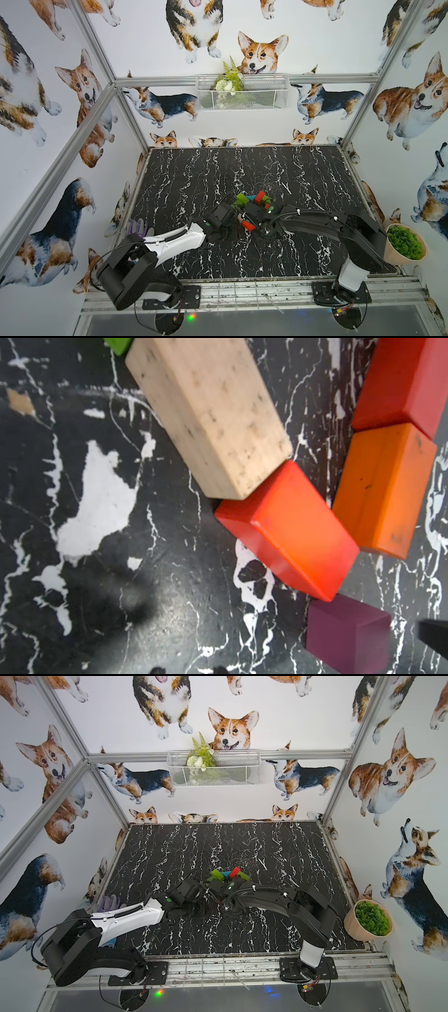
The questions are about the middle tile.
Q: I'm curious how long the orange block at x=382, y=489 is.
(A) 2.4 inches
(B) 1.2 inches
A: A
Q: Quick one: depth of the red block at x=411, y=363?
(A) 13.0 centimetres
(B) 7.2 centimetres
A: A
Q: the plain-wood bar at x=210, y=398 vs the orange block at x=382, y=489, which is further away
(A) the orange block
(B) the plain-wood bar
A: A
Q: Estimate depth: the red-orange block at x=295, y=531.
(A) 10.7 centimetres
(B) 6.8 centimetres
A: A
